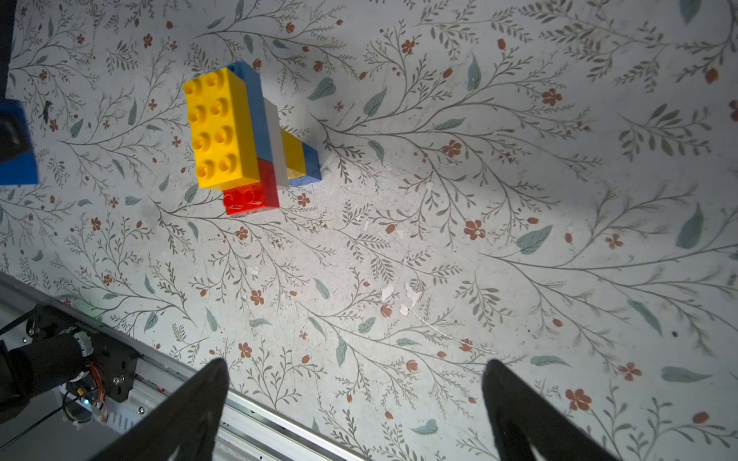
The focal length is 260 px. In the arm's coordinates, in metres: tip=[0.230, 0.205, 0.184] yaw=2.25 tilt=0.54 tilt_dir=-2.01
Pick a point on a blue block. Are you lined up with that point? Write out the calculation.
Blue block: at (239, 68)
Where the gripper would land: (402, 282)
Offset right in the picture ~ -0.097 m
Offset up in the picture ~ 0.149 m
Picture right, in the arm's axes = (cos(yaw), sin(yaw)) = (cos(2.25), sin(2.25)) = (-0.628, 0.778)
Picture up, in the arm's axes = (-sin(yaw), cos(yaw)) = (-0.778, -0.628)
Move = offset right * picture right + offset up * picture up = -0.097 * (-0.628, 0.778) + 0.149 * (-0.778, -0.628) = (-0.055, -0.169) m
New position = tip + move = (0.230, 0.205) + (-0.055, -0.169) = (0.175, 0.036) m
Length of the move = sqrt((-0.055)**2 + (-0.169)**2) = 0.178 m
Lined up (within 0.02 m)? 0.178 >= 0.02, so no
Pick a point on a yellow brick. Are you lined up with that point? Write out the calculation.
Yellow brick: at (226, 168)
Where the gripper would land: (402, 282)
Offset right in the picture ~ -0.093 m
Offset up in the picture ~ 0.083 m
Picture right, in the arm's axes = (cos(yaw), sin(yaw)) = (cos(2.25), sin(2.25)) = (-0.628, 0.778)
Picture up, in the arm's axes = (-sin(yaw), cos(yaw)) = (-0.778, -0.628)
Move = offset right * picture right + offset up * picture up = -0.093 * (-0.628, 0.778) + 0.083 * (-0.778, -0.628) = (-0.006, -0.124) m
New position = tip + move = (0.230, 0.205) + (-0.006, -0.124) = (0.224, 0.081) m
Length of the move = sqrt((-0.006)**2 + (-0.124)**2) = 0.124 m
Lined up (within 0.02 m)? 0.124 >= 0.02, so no
